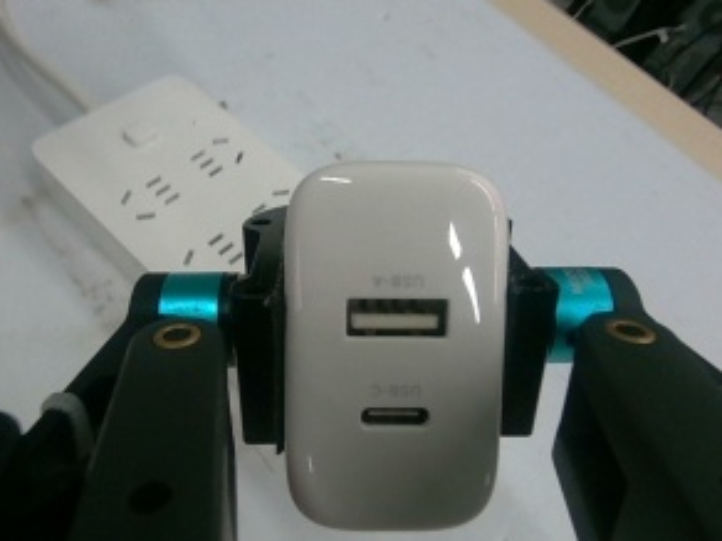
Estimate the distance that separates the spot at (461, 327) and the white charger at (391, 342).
1.0 cm
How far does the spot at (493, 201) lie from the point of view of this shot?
7.8 cm
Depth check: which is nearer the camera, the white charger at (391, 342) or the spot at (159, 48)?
the white charger at (391, 342)
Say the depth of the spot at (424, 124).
33.7 cm
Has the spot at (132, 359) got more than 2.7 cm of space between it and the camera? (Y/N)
Y
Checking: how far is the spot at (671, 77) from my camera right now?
148.7 cm
